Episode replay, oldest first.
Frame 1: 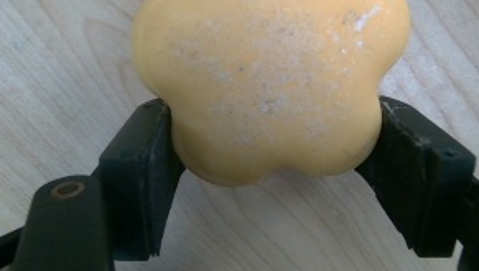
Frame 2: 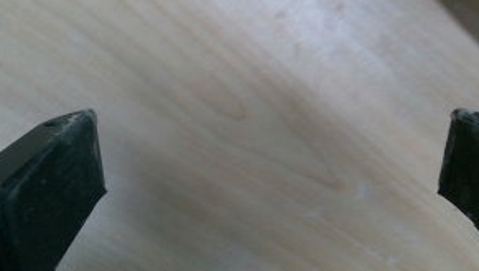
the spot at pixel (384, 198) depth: 15.0 centimeters
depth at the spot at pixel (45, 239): 7.0 centimeters
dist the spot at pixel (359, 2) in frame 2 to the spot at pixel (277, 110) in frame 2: 4.9 centimeters
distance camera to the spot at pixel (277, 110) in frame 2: 13.2 centimeters
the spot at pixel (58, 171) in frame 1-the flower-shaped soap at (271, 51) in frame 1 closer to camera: the flower-shaped soap at (271, 51) in frame 1
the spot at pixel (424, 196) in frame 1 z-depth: 7.0 centimeters
